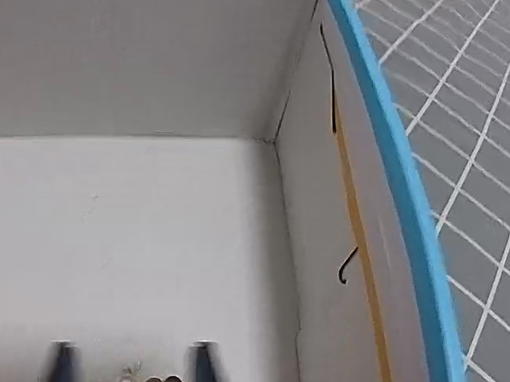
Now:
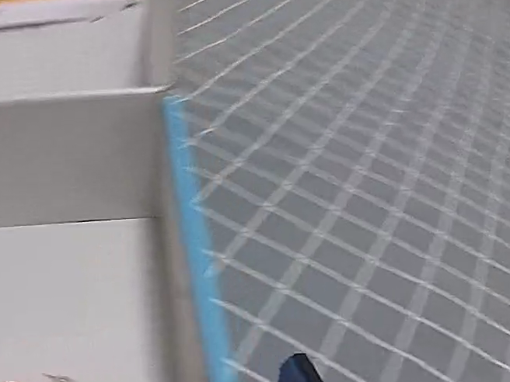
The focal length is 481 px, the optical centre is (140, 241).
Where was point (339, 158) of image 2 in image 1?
[464, 94]
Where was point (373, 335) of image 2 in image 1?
out of view
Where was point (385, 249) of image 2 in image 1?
out of view
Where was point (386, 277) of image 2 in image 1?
out of view
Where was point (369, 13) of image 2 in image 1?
out of view
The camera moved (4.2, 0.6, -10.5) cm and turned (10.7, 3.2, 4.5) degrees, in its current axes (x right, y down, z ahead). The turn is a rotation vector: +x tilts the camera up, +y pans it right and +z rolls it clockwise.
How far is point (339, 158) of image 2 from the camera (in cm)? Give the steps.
In image 1: (464, 94)
Lens distortion: too large to triangulate
Depth by eye ≈ 45.8 cm
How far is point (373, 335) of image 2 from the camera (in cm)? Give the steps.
In image 1: out of view, so can't triangulate
Depth by eye ≈ 32.0 cm
